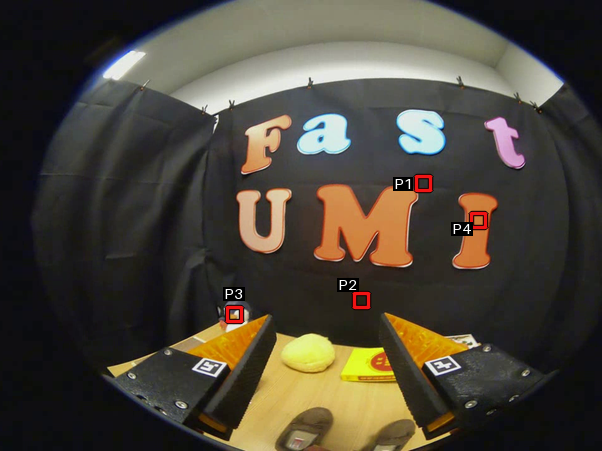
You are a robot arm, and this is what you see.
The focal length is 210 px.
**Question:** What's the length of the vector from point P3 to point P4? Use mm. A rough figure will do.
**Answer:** 920

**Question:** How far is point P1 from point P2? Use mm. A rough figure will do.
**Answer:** 540

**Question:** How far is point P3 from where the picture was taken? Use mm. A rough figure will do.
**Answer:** 613

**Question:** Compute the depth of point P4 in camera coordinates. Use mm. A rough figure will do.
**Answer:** 515

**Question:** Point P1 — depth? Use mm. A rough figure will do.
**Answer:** 614

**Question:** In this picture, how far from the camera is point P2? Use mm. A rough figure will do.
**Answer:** 689

